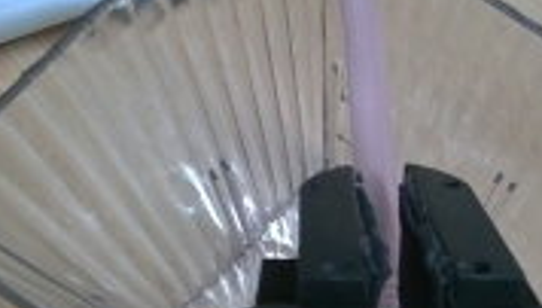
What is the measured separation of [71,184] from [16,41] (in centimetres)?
13.5

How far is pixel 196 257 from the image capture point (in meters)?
0.172

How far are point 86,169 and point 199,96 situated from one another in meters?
0.027

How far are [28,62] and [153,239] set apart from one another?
10.9 centimetres

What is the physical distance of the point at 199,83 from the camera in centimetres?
13.0

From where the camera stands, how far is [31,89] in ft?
0.323

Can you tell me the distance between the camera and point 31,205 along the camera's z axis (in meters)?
0.110

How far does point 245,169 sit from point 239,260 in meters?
0.036

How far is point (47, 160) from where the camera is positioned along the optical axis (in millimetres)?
109

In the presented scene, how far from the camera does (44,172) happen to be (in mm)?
110

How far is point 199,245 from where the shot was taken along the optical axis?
0.555 ft

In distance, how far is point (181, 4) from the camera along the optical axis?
0.113 meters

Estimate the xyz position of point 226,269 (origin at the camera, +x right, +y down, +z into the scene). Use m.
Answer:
(-0.012, 0.033, 0.186)

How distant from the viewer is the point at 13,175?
0.104 m

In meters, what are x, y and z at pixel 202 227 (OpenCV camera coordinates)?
(-0.016, 0.018, 0.164)

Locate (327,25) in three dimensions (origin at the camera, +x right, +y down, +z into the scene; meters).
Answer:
(0.013, -0.028, 0.148)
